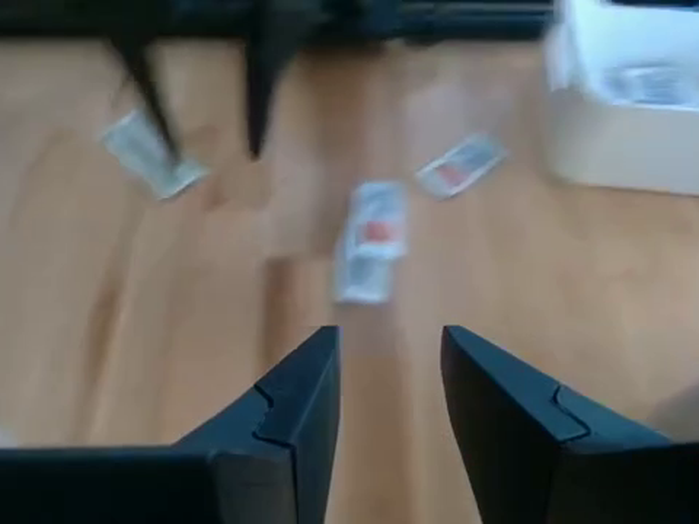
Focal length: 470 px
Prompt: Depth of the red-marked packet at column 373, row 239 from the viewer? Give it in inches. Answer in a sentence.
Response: Relative to the camera, the red-marked packet at column 373, row 239 sits at a depth of 12.5 in.

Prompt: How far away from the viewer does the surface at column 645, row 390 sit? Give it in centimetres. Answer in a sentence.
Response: The surface at column 645, row 390 lies at roughly 27.3 cm from the camera.

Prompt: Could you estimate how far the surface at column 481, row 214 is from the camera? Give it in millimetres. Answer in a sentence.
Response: Seen from the camera, the surface at column 481, row 214 lies at a depth of 331 mm.

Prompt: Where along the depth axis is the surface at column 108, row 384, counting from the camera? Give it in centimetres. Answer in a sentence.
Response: In this image, the depth of the surface at column 108, row 384 is roughly 27.0 cm.

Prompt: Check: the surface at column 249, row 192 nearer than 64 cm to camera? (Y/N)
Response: Y

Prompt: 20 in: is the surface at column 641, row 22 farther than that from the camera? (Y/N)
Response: N

